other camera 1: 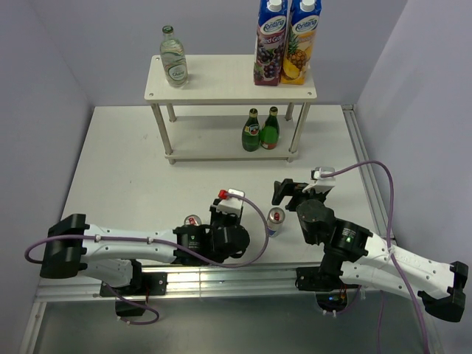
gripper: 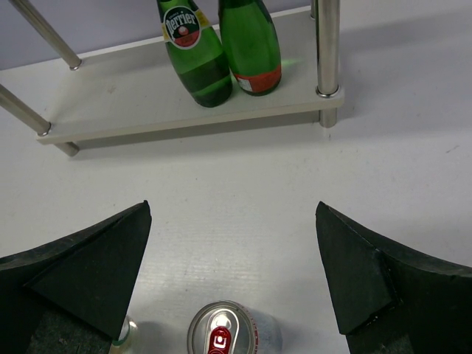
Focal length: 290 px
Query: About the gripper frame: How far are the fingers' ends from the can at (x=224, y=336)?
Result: 108 mm
